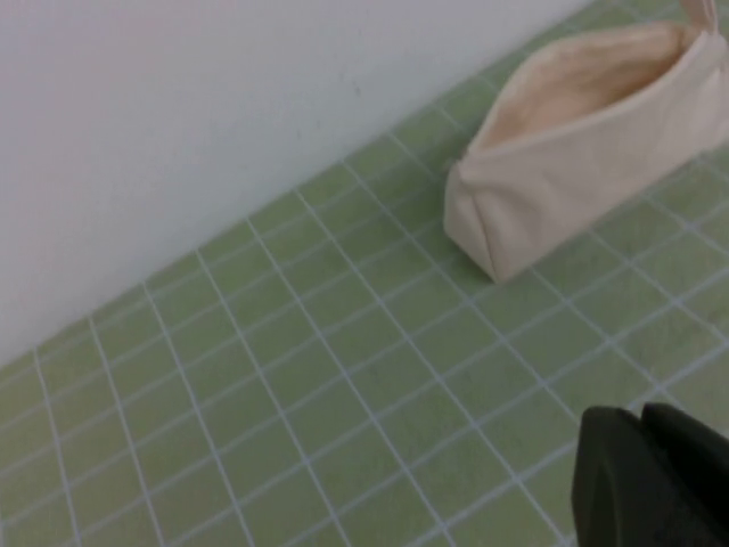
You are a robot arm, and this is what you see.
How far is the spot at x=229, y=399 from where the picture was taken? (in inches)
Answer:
About 18.3 in.
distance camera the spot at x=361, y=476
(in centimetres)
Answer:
About 40.5 cm.
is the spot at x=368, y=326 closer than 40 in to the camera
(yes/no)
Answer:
Yes.
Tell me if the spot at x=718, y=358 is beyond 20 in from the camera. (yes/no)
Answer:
No.
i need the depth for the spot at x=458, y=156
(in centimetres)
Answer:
About 55.6 cm.
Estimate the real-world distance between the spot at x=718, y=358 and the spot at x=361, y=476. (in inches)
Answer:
About 8.4 in.
